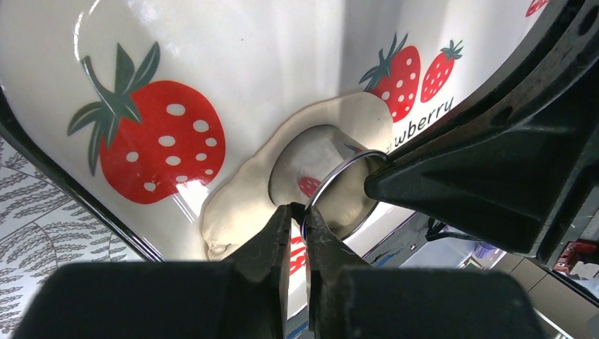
Comparing the spot at pixel (333, 139) with the spot at pixel (530, 60), the object at greater depth is the spot at pixel (333, 139).
The camera is separated from the spot at pixel (340, 213) by seven inches.
From where the picture was taken, the spot at pixel (165, 200) is about five inches away.
The camera is separated from the spot at pixel (96, 14) by three inches.
As the crow flies, the spot at pixel (500, 125) to the spot at pixel (530, 60) is one inch.
The range from the camera to the spot at pixel (500, 125) is four inches.
